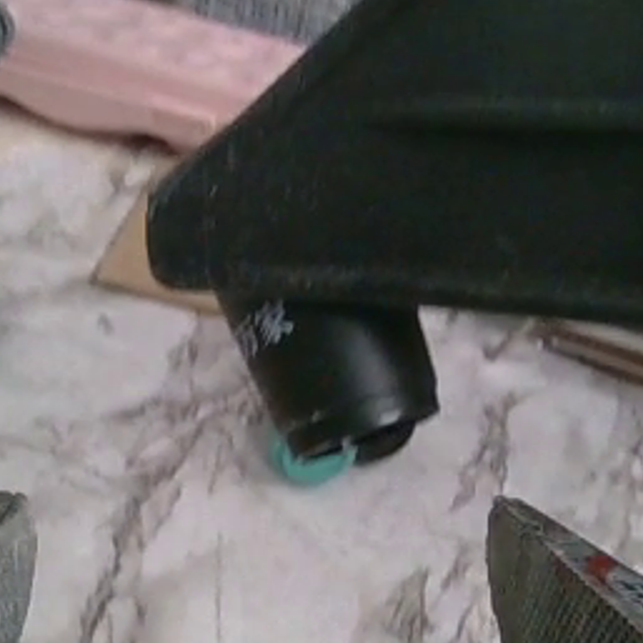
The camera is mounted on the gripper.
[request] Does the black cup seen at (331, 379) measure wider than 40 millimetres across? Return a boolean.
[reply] False
